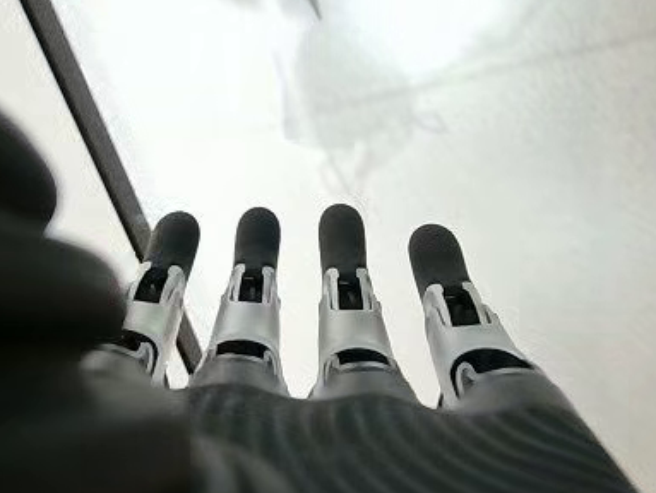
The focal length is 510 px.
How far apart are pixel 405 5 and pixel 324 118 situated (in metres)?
0.139

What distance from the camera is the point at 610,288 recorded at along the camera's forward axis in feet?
2.135

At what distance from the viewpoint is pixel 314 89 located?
56.4 cm

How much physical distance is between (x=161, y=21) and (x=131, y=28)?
1.43 inches

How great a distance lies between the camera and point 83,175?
0.530m

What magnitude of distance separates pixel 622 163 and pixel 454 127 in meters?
0.177

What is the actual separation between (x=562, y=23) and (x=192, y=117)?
1.281 ft

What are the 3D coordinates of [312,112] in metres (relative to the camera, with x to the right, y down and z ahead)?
(-0.019, -0.153, 0.576)

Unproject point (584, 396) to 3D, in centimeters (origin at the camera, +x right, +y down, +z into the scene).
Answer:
(32.6, 19.2, 71.7)

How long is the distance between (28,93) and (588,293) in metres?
0.662

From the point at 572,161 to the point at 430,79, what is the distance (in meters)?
0.177

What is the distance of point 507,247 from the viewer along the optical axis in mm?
628

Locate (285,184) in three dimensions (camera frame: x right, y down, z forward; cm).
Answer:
(-5.3, -7.7, 61.5)

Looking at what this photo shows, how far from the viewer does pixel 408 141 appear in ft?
1.916

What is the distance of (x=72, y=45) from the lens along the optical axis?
1.746ft

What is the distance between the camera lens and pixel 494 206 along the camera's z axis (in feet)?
2.002

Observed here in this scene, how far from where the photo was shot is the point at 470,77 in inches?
21.59

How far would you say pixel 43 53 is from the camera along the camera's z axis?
492 mm
